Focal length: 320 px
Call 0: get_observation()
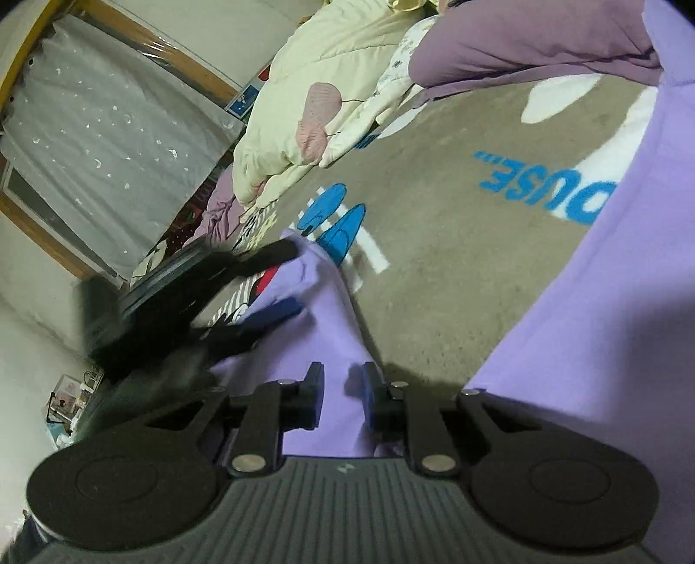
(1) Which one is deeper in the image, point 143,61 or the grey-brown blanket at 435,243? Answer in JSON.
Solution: {"value": "point 143,61"}
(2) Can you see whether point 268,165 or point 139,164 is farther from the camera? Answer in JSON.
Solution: {"value": "point 139,164"}
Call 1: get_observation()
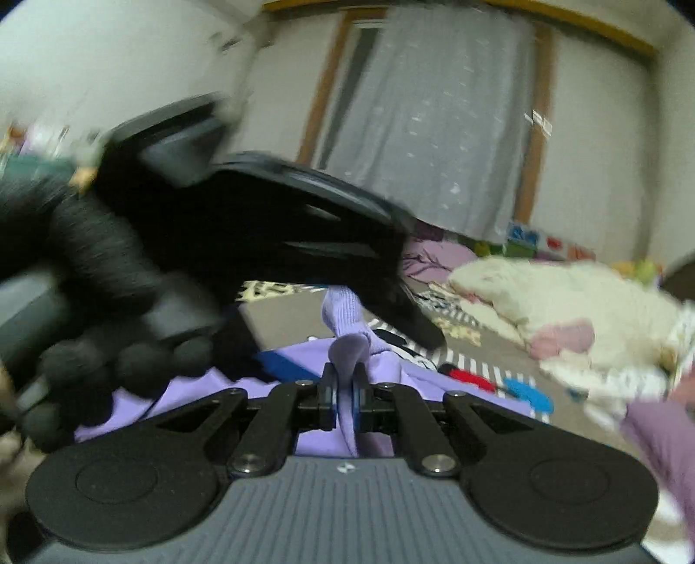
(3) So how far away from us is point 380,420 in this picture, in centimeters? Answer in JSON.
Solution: {"value_cm": 8.8}
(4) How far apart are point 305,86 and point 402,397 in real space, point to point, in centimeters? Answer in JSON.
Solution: {"value_cm": 245.7}
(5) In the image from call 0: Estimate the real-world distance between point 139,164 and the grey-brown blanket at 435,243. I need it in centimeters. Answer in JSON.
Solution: {"value_cm": 171.4}
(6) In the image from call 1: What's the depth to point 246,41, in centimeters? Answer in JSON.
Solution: {"value_cm": 196.9}
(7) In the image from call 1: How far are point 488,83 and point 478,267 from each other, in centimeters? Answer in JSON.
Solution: {"value_cm": 119.8}
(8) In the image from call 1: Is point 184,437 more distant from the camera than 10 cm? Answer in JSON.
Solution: {"value": false}
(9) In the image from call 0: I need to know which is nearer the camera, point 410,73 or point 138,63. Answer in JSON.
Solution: {"value": "point 410,73"}
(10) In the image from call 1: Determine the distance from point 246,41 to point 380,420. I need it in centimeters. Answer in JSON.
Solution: {"value_cm": 292.6}
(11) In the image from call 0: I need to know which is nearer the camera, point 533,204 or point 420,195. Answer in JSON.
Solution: {"value": "point 533,204"}
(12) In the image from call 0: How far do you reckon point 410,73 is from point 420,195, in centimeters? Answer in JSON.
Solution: {"value_cm": 24.9}
